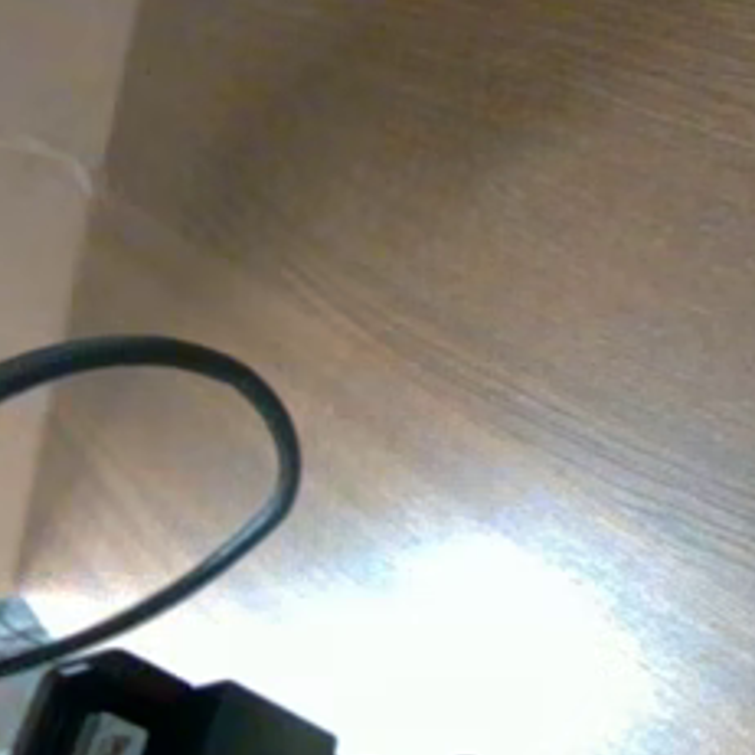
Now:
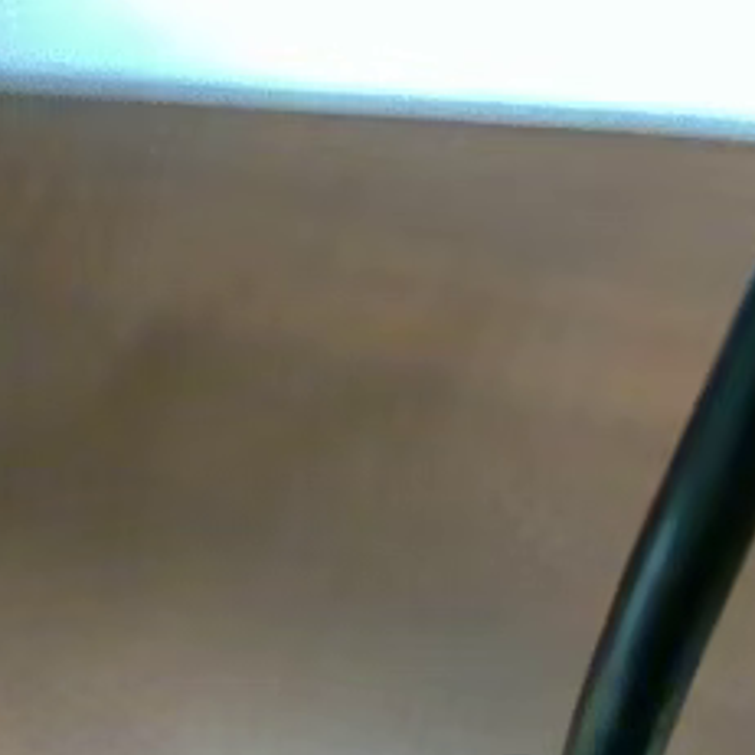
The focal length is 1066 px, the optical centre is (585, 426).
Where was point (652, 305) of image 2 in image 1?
out of view
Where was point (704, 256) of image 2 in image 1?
out of view
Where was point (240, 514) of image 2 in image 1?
[602, 108]
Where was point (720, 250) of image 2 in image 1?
out of view
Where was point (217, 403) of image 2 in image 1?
out of view
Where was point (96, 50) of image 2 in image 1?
out of view
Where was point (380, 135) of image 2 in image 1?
out of view
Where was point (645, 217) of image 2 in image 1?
out of view
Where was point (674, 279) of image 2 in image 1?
out of view
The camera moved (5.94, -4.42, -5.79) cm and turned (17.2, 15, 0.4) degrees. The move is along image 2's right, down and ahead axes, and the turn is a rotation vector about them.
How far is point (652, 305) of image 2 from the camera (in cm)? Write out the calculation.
Match in image 1: out of view, so can't triangulate
Depth ≈ 50.3 cm
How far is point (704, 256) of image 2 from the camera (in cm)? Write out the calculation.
Match in image 1: out of view, so can't triangulate
Depth ≈ 49.8 cm
